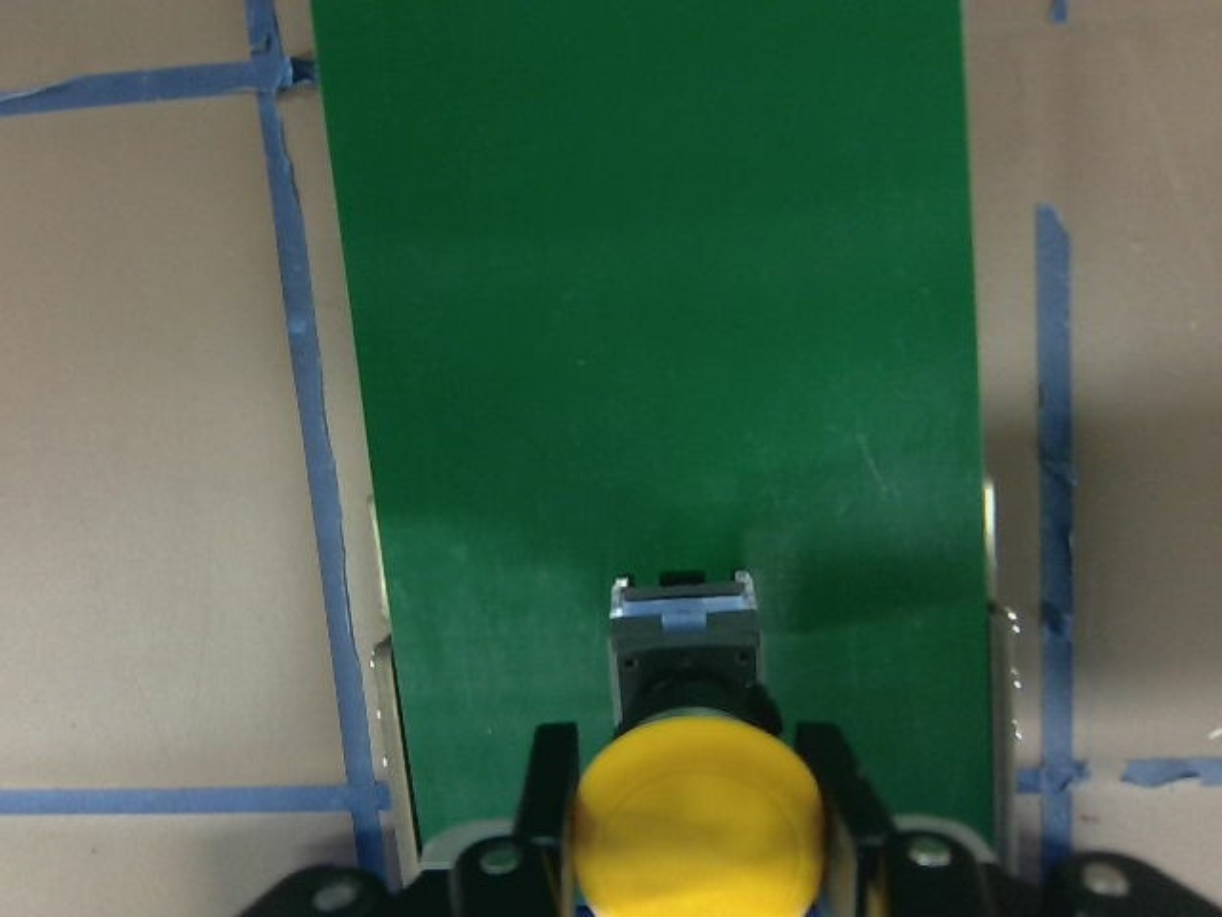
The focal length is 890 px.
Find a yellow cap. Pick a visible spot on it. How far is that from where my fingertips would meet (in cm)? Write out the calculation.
Where the fingertips would meet: pixel (684, 779), depth ≈ 16.0 cm
Yellow cap: pixel (697, 820), depth ≈ 13.4 cm
Ahead = object depth - fingertip depth = 13.4 - 16.0 = -2.6 cm
Right of the fingertips ≈ 0.0 cm
Down from the fingertips ≈ -0.3 cm
Distance = √(ahead² + right² + down²) = √((-2.6)² + 0.0² + (-0.3)²) = 2.6 cm
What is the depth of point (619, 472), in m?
0.219
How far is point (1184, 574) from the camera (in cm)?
28.3
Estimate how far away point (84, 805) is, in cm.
33.0
